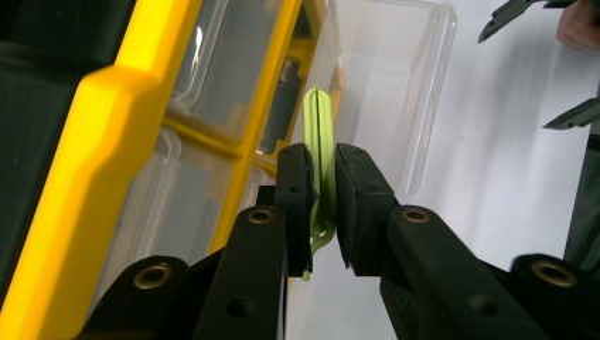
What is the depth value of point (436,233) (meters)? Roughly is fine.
Close to 0.07 m.
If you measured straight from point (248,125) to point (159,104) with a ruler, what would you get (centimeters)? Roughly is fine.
My estimate is 9 cm.
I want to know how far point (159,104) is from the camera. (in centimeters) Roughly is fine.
Somewhere near 9 cm.
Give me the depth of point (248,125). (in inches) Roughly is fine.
7 in or so.
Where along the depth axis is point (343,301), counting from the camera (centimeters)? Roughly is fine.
Close to 36 cm.
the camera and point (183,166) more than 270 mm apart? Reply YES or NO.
NO
